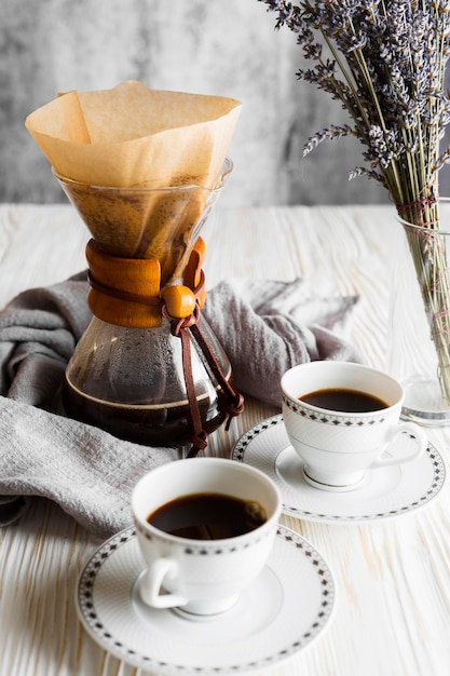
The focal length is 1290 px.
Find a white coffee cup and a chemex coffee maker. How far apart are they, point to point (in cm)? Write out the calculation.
White coffee cup: at (202, 558), depth: about 73.5 cm
Chemex coffee maker: at (147, 313), depth: about 90.9 cm
Gap in the image plane: about 14.8 cm
Depth gap = 90.9 - 73.5 = 17.4 cm
Total distance = sqrt(gap in the image plane^2 + depth gap^2) = sqrt(14.8^2 + 17.4^2) = 22.8 cm
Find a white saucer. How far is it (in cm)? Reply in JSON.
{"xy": [219, 636], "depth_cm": 75.2}
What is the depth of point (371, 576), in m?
0.835
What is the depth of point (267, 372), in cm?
102.5
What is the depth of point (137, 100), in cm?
98.1
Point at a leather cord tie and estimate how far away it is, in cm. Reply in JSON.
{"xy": [189, 380], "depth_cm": 90.6}
